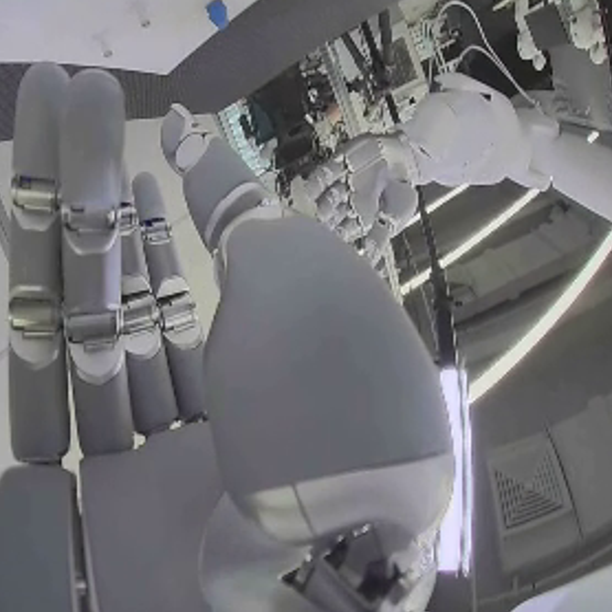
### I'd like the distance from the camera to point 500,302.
Approx. 316 centimetres.

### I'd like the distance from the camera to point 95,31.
Approx. 16 centimetres.

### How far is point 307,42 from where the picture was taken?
Approx. 53 centimetres.

